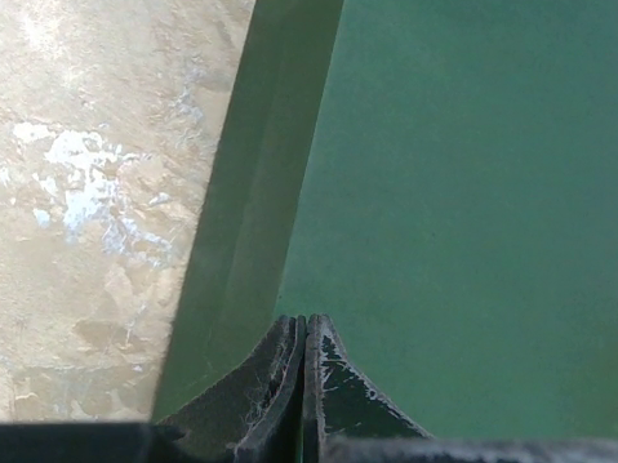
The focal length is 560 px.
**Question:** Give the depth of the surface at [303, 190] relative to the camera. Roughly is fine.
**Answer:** It's roughly 7 inches from the lens.

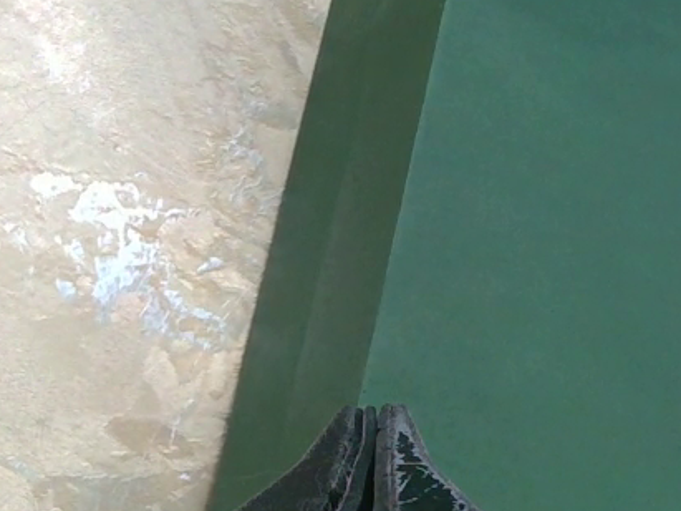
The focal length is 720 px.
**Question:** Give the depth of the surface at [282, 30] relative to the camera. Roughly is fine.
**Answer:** It's roughly 10 inches from the lens.

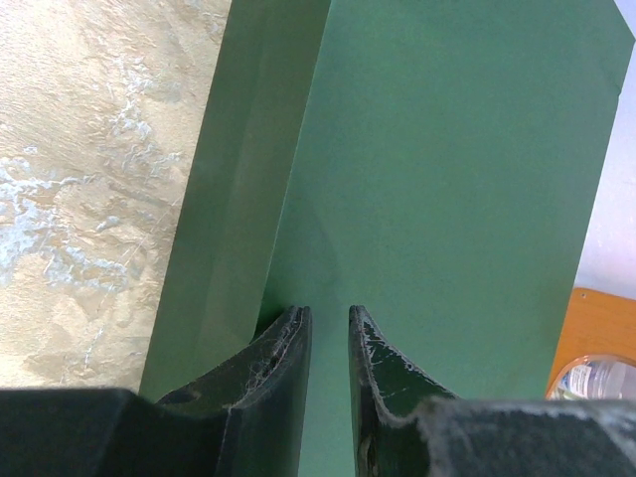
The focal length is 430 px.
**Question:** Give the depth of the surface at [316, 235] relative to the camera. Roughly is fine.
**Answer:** It's roughly 6 inches from the lens.

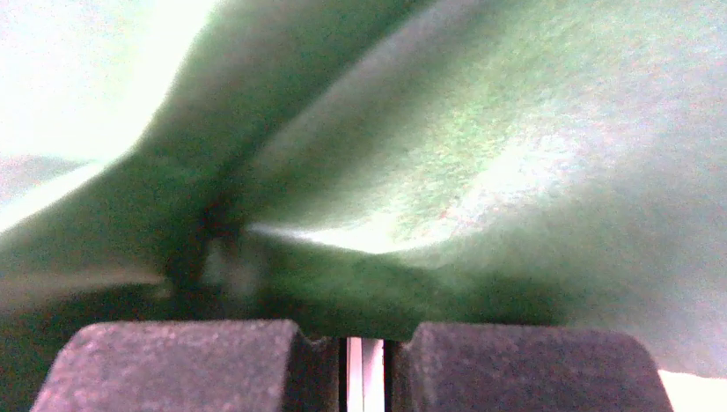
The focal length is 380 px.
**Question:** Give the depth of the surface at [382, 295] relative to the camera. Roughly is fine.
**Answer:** It's roughly 4 inches from the lens.

